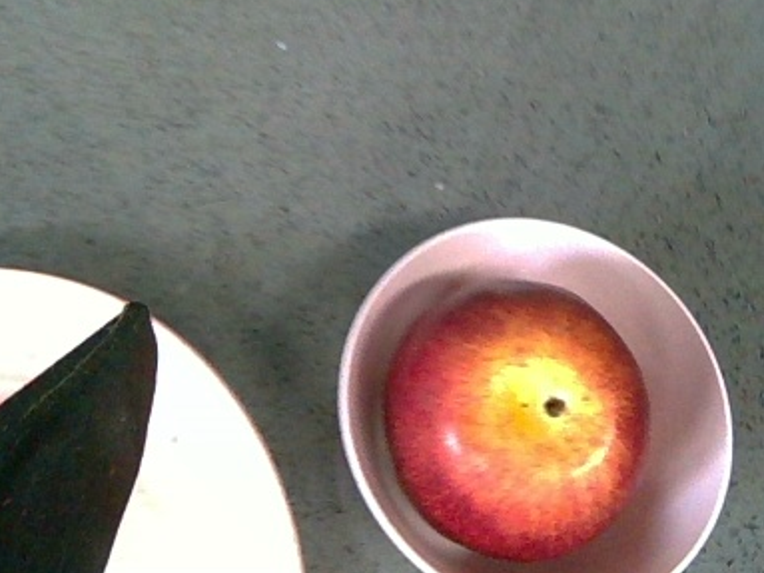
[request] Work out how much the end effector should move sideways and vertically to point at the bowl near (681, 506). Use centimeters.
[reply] 7.3 centimeters to the right and 12.8 centimeters down, then it's aligned.
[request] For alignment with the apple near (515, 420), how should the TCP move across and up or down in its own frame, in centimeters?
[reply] Aligning the claw with the apple near (515, 420) in the gripper frame takes 2.3 centimeters to the right and 9.2 centimeters down.
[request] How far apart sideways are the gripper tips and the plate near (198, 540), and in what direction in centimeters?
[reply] I'd say 6.9 centimeters to the left.
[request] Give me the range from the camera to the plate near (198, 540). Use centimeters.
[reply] 24.1 centimeters.
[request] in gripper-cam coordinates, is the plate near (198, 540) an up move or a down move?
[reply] Direction: down.
